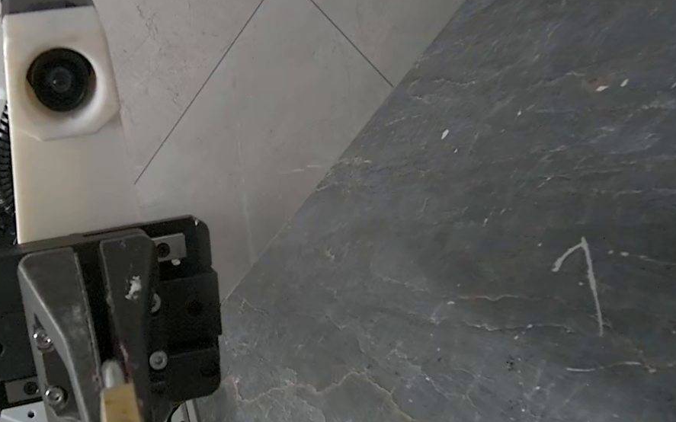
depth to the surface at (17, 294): 15.7 cm.
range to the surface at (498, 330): 38.7 cm.
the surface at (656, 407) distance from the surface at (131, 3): 61.1 cm.
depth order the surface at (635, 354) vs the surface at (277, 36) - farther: The surface at (277, 36).
